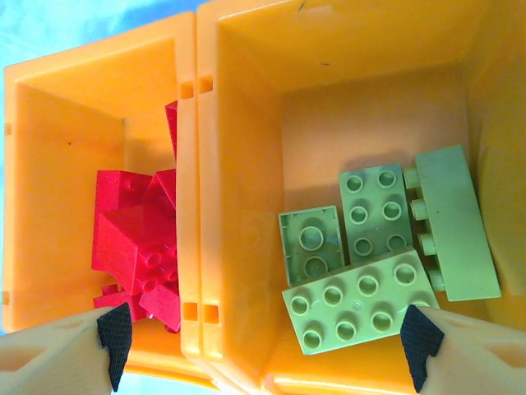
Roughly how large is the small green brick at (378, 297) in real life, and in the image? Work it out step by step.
True span ≈ 6.2 cm
Endpoints: (293, 326), (428, 281)
Apparent span = √((428 - 293)² + (326 - 281)²) = 142 px
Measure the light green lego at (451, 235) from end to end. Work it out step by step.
True span ≈ 6.2 cm
Endpoints: (430, 152), (468, 298)
Apparent span = √((468 - 430)² + (298 - 152)²) = 151 px
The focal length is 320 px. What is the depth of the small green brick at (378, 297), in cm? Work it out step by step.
Depth = focal length × true span / apparent span = 320 × 6.2 / 142 = 14.0 cm
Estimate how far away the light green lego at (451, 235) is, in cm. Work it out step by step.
Depth = focal length × true span / apparent span = 320 × 6.2 / 151 = 13.1 cm
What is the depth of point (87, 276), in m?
0.20
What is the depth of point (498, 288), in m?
0.13
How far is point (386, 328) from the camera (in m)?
0.14
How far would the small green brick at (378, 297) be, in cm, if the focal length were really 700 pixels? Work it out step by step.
Depth = focal length × true span / apparent span = 700 × 6.2 / 142 = 30.6 cm
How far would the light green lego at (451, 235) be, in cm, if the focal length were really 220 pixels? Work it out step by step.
Depth = focal length × true span / apparent span = 220 × 6.2 / 151 = 9.0 cm
